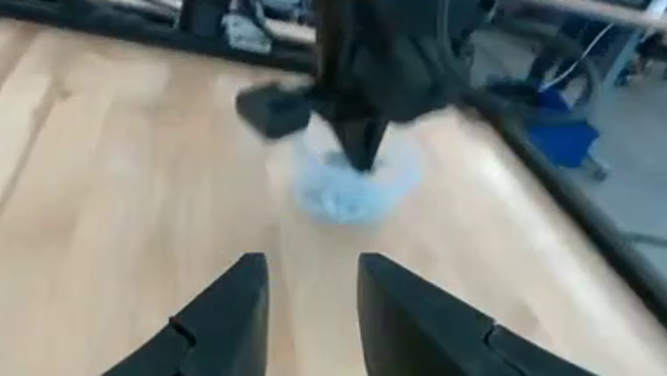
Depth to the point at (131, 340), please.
I'd estimate 0.297 meters.
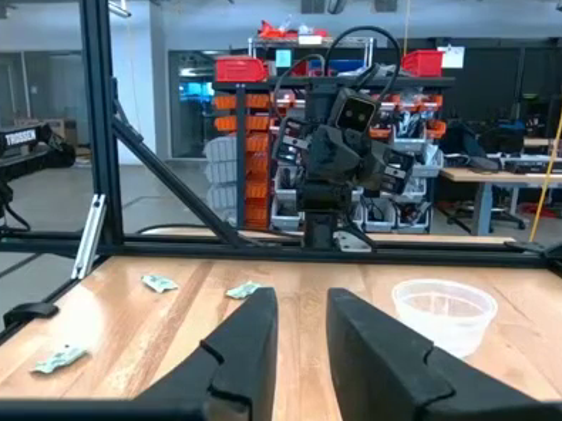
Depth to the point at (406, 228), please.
I'd estimate 2.417 meters.
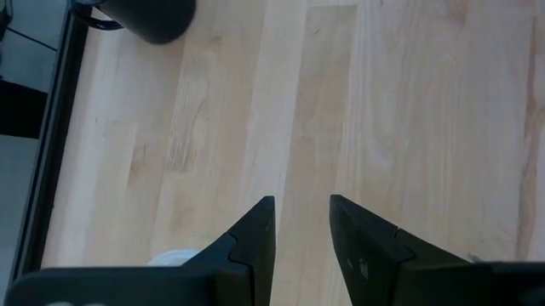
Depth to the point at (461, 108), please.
I'd estimate 0.228 meters.
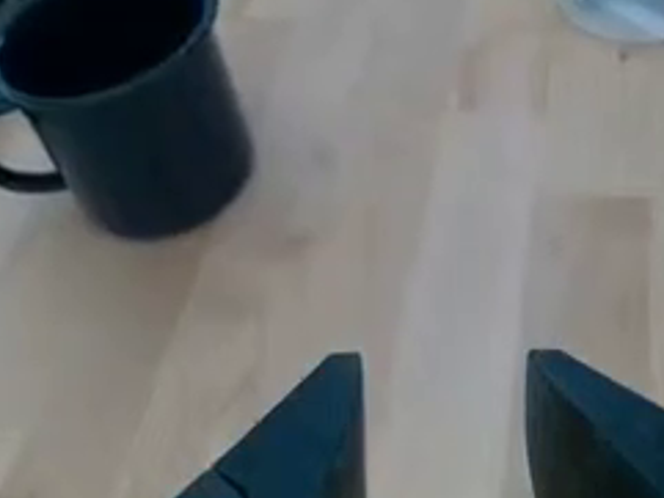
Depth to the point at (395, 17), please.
I'd estimate 0.481 meters.
